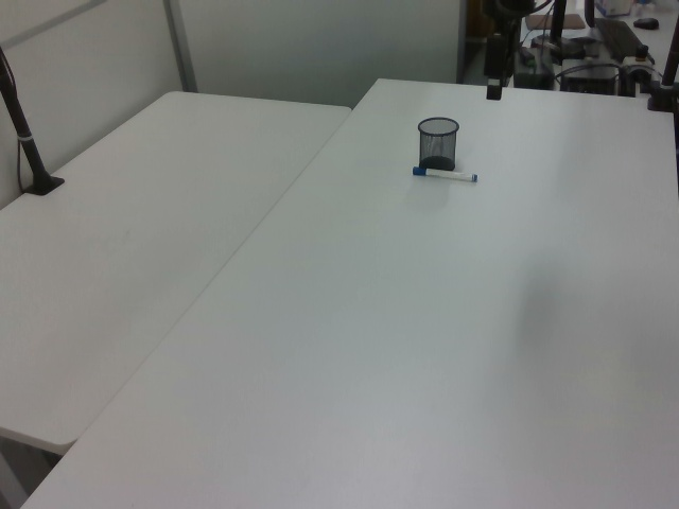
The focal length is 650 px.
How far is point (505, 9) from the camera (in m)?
0.90
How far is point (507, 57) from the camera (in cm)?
93.1
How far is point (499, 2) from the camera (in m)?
0.90
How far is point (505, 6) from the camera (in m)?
0.90
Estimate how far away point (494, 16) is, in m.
0.91
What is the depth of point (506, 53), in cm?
93.2
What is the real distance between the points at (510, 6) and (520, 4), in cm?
1.3
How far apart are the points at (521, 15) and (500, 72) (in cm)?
8.2
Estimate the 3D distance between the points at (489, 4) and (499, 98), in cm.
13.3
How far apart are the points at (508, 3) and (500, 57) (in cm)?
7.2
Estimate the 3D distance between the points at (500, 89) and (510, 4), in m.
0.12
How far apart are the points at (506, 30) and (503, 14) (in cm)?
2.2
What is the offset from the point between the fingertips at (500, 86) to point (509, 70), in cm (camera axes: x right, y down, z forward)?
2.1, -3.1, 2.3
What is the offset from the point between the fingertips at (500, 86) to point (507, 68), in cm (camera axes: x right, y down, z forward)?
1.7, -3.4, 2.2
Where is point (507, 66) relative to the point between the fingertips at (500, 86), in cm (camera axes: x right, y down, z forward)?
1.7, -3.7, 2.1
